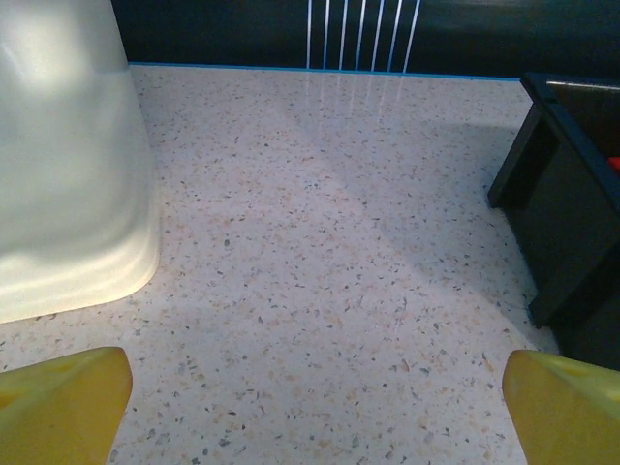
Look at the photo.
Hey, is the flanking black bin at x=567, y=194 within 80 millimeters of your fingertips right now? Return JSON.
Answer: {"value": false}
